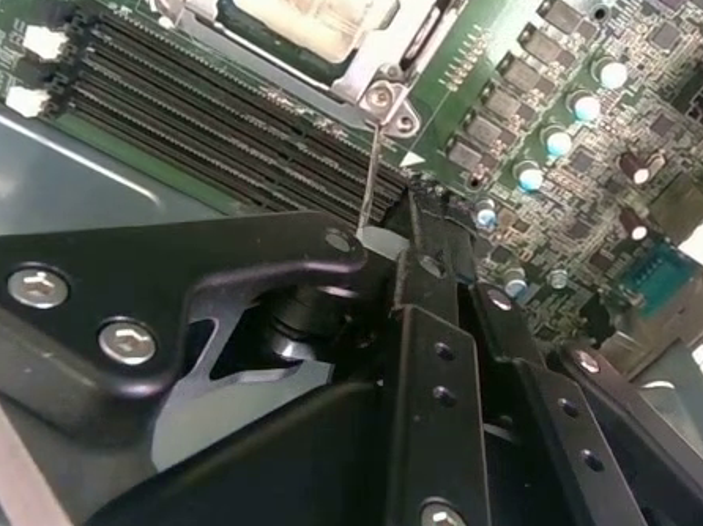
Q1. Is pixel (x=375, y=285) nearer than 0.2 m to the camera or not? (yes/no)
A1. yes

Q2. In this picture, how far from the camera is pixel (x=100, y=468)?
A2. 0.067 m

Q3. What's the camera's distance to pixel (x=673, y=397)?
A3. 0.199 m

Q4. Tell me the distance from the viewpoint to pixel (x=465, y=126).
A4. 0.201 m

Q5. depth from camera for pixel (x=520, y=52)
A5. 0.192 m

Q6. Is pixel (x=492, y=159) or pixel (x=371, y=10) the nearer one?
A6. pixel (x=371, y=10)

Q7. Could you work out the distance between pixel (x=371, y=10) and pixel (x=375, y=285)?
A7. 0.103 m

